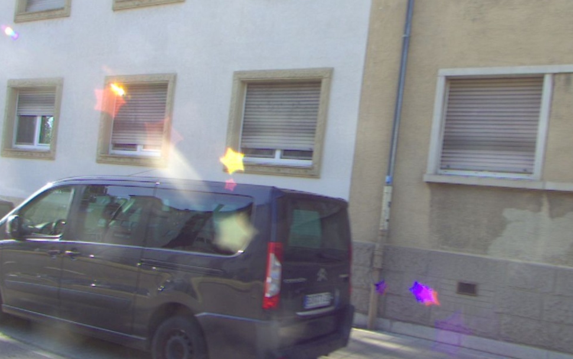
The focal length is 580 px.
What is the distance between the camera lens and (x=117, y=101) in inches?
502

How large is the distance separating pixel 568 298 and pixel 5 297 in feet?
23.0

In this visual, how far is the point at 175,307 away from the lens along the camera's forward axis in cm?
566

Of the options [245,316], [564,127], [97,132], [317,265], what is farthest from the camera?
[97,132]

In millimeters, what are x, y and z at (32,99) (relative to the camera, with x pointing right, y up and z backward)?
(-6025, 1806, -14305)

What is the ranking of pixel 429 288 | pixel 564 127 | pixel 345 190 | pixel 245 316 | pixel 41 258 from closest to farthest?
pixel 245 316
pixel 41 258
pixel 564 127
pixel 429 288
pixel 345 190

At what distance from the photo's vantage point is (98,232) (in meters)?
6.06

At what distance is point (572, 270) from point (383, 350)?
2673mm

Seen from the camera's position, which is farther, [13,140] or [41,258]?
[13,140]

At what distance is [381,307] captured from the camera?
8717 millimetres

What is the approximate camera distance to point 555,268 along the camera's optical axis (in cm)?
755

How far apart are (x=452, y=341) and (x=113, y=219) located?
4.98 m

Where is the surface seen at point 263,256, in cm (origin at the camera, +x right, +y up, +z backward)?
(-20, -65, -505)

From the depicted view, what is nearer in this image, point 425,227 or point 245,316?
point 245,316

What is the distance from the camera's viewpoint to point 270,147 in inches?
412

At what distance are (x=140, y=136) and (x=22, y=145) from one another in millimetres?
3985

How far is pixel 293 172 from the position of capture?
391 inches

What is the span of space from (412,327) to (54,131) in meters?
9.21

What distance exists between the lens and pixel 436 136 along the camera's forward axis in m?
8.70

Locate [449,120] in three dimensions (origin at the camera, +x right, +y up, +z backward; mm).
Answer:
(2464, 838, -8834)

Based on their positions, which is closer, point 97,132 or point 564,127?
point 564,127

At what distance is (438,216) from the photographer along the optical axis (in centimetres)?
853

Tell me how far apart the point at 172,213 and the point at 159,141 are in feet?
21.4
